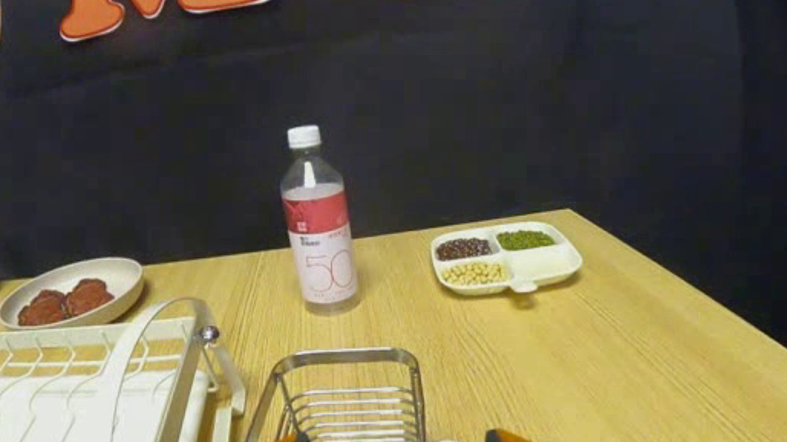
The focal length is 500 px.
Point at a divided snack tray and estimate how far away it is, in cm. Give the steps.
Pixel: (539, 265)
Edge pixels: (433, 270), (576, 249)
Size in the image = √((576 - 433)² + (270 - 249)²) = 145 px
Physical size ≈ 14.5 cm
Distance = focal length × physical size / size in the image = 500 × 14.5 / 145 = 50.0 cm
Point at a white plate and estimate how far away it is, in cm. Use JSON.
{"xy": [111, 269], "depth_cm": 56.0}
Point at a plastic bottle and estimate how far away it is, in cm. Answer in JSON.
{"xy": [314, 185], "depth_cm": 40.9}
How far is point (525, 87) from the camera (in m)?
0.668
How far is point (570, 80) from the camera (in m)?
0.667
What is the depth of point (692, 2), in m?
0.608
